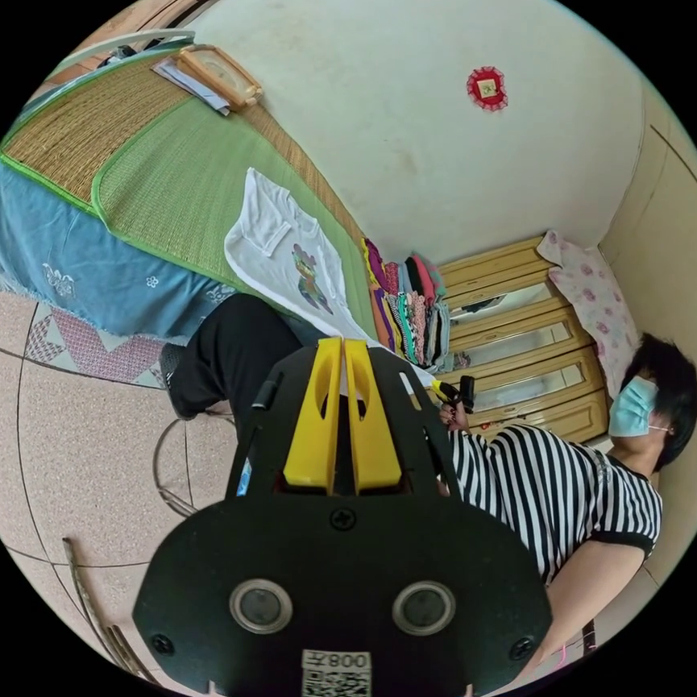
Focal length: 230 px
Say which is more distant from the camera: point (353, 222) or point (459, 304). Reply in plain English. -> The more distant is point (459, 304).
I need the actual distance from point (353, 222) to point (463, 313), not the on-screen one. Reply in plain English. -> My estimate is 1.55 m.
If I'm looking through this camera, how far away is point (463, 313)? Reply in plain English. -> Its depth is about 2.37 m.
